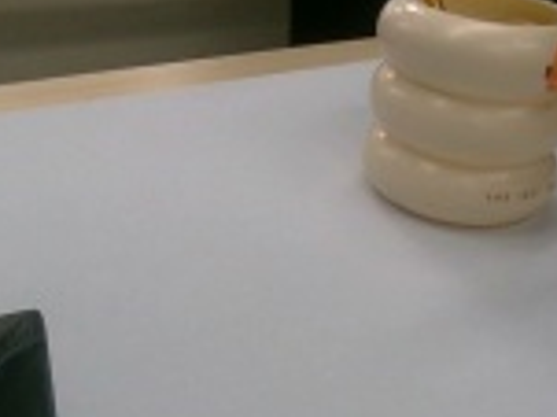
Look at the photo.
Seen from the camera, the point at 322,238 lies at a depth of 0.373 meters.
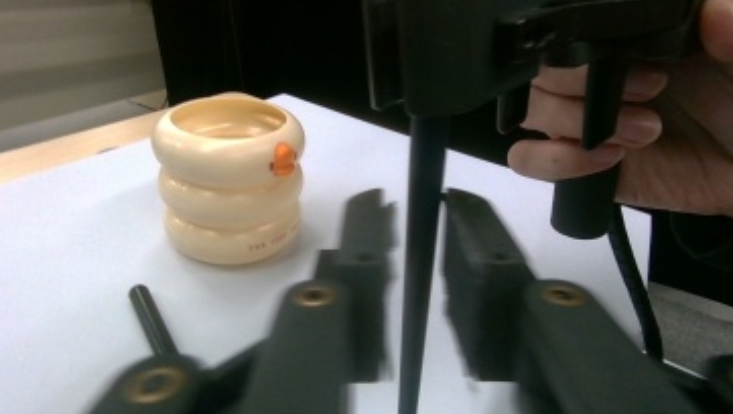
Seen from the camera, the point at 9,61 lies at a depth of 1.290 meters.
